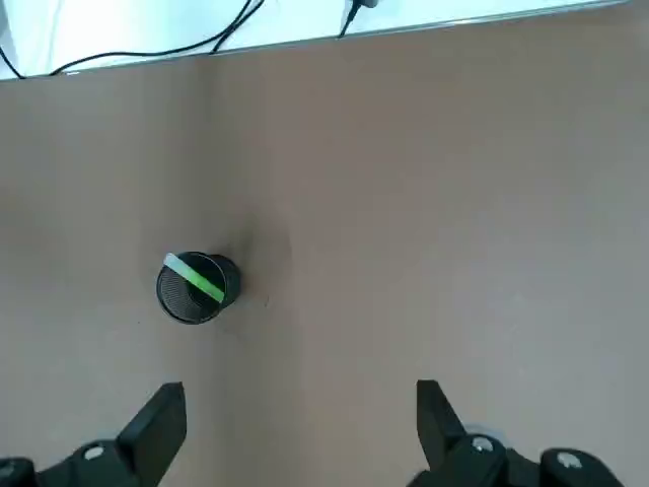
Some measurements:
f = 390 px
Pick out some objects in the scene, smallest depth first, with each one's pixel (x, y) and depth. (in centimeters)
green highlighter: [171, 261], 48.0 cm
black mesh pen holder: [181, 299], 53.6 cm

